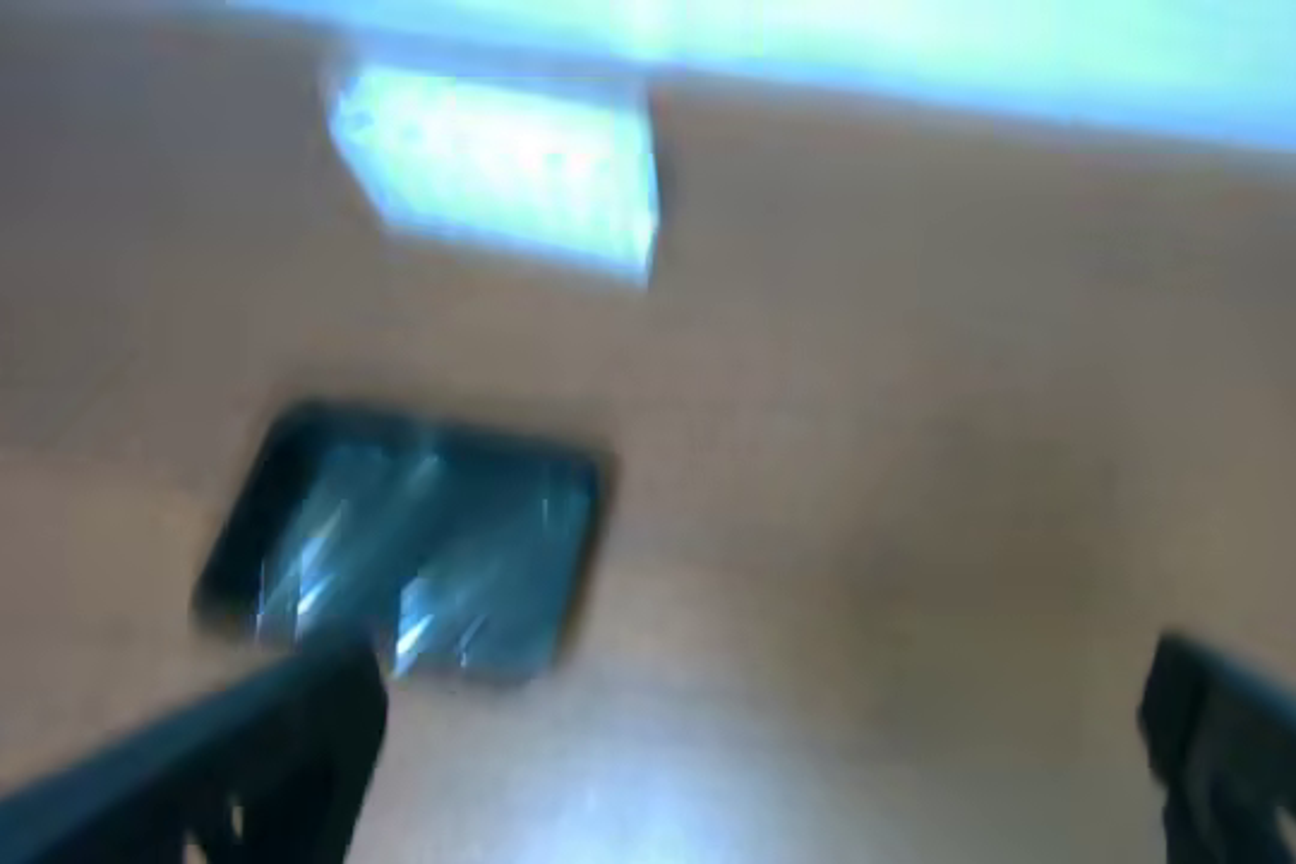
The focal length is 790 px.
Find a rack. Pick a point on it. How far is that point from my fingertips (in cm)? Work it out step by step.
Where the fingertips would meet: at (761, 681), depth ≈ 9.9 cm
Rack: at (495, 166), depth ≈ 44.7 cm
Ahead = object depth - fingertip depth = 44.7 - 9.9 = 34.8 cm
Right of the fingertips ≈ -15.1 cm
Down from the fingertips ≈ -18.6 cm
Straight-line distance = √(ahead² + right² + down²) = √(34.8² + (-15.1)² + (-18.6)²) = 42.2 cm
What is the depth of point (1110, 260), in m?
0.542
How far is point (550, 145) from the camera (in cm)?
45.2
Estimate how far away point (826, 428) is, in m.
0.482
